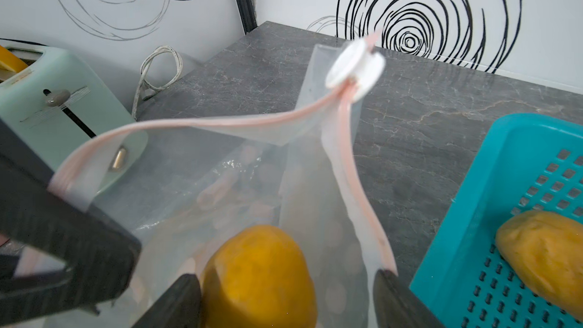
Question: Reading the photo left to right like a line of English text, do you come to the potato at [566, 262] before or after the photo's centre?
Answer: After

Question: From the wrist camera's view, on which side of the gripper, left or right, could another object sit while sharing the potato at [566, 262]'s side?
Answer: Right

